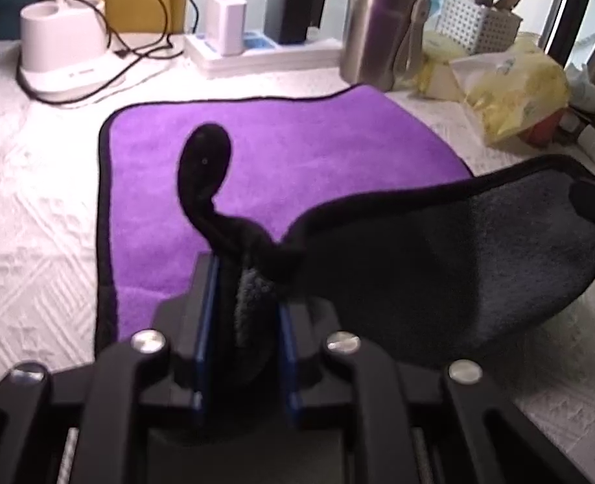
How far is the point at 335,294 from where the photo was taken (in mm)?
143

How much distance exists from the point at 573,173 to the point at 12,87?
1.510 ft

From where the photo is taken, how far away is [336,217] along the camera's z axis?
0.15 meters

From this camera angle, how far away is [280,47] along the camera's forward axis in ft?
1.32

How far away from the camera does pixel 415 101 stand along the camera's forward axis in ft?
1.40

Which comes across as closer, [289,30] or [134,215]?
[134,215]

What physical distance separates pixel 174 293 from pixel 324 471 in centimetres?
11.7

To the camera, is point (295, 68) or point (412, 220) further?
point (295, 68)

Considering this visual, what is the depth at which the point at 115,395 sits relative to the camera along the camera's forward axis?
0.07 metres

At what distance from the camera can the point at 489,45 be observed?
46.7cm

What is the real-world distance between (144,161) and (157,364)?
0.22 meters

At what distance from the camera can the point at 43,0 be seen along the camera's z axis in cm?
31.3

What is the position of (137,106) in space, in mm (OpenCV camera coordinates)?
(-136, -114, 306)

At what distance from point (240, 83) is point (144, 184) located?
0.610 feet

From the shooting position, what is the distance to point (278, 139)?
1.035 ft

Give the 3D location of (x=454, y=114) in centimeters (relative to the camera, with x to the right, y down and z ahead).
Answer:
(18.7, -13.9, 42.2)

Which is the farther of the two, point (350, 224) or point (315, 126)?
point (315, 126)
